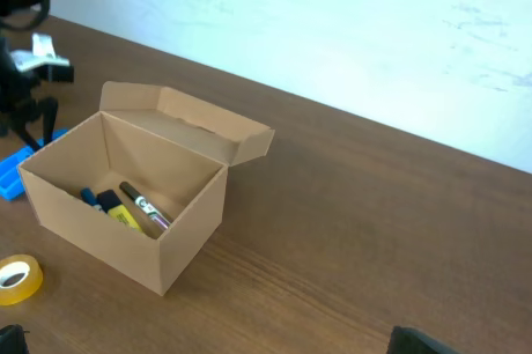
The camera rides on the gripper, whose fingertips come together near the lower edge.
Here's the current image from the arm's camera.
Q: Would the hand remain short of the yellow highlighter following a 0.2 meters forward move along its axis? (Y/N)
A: Y
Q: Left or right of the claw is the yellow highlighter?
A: left
